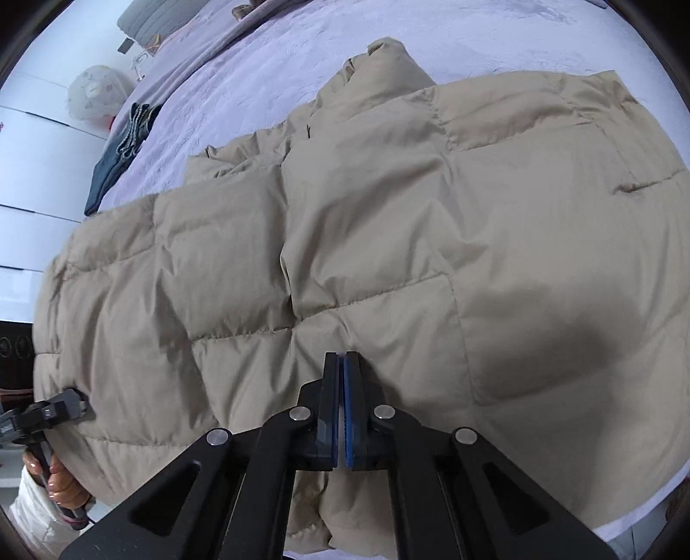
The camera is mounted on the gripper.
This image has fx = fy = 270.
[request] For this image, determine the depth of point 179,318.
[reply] 143 mm
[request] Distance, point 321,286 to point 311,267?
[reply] 12 mm
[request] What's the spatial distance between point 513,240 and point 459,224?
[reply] 25 mm
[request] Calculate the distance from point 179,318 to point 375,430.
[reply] 133 mm
